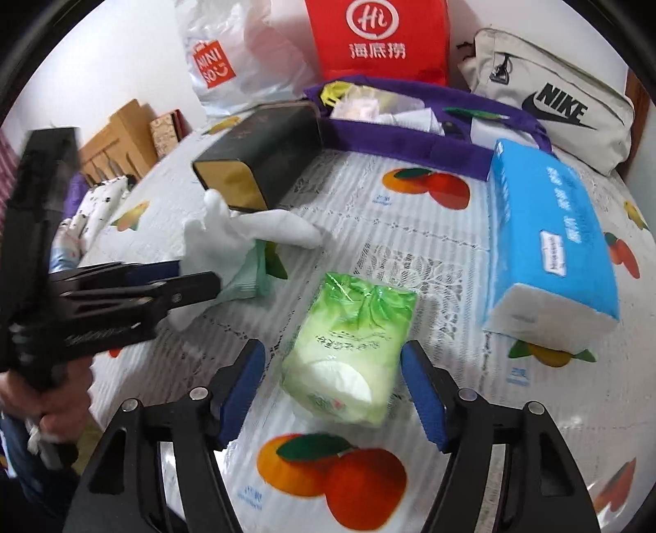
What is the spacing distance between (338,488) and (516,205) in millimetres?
193

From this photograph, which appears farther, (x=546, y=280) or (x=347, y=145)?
(x=347, y=145)

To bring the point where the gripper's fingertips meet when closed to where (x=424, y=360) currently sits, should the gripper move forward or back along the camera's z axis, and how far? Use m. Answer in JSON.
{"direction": "back", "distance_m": 0.035}

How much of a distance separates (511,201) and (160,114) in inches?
40.55

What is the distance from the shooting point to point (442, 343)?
0.456 feet

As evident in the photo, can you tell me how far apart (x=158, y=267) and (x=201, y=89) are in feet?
1.447

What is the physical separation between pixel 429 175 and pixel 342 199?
3.58 inches

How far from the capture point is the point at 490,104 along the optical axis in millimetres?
262

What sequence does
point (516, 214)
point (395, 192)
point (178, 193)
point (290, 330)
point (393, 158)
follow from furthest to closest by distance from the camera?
point (178, 193), point (393, 158), point (395, 192), point (290, 330), point (516, 214)

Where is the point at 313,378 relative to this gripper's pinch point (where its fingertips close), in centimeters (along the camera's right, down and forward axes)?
(-1.1, 1.1, -1.5)

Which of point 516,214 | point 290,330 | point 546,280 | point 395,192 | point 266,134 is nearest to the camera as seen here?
point 546,280

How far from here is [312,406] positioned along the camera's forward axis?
0.113 meters

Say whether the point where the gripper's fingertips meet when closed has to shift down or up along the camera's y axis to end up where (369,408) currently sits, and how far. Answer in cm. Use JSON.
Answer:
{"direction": "down", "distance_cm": 2.3}

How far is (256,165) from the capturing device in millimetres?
177

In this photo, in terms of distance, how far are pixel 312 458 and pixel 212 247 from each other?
0.150 meters

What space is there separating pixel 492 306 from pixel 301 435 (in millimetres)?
130

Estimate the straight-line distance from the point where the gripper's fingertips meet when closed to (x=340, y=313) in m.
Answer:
0.019

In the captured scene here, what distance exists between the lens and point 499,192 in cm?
14.7

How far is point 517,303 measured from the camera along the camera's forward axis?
100 mm

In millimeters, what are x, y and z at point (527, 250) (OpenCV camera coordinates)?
(99, -14, 100)

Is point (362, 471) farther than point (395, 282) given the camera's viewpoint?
No

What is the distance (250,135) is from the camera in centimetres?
19.3

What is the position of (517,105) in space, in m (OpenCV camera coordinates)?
(0.286, -0.270, 0.240)

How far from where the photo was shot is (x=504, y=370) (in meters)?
0.122

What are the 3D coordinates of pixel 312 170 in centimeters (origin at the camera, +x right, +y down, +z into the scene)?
(-2.2, -11.4, 24.8)

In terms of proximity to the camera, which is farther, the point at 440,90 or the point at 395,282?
the point at 440,90

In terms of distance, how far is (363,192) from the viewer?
0.219 metres
